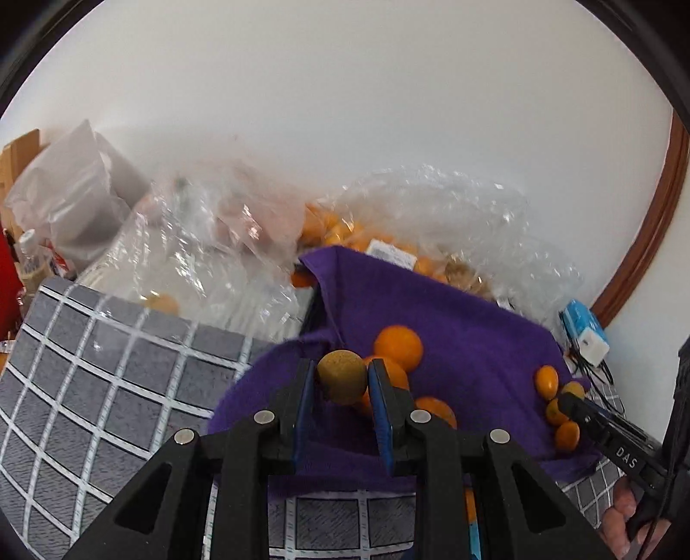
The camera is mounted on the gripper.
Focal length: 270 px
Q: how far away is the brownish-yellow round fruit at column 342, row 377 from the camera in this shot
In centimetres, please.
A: roughly 11.2 centimetres
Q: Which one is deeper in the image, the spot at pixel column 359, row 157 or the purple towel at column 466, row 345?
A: the spot at pixel column 359, row 157
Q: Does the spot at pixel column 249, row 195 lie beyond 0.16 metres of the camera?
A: yes
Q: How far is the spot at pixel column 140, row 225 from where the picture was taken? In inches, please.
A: roughly 6.8 inches
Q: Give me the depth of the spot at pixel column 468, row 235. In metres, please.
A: roughly 0.350 metres
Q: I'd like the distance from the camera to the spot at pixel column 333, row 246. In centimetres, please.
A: roughly 26.6 centimetres
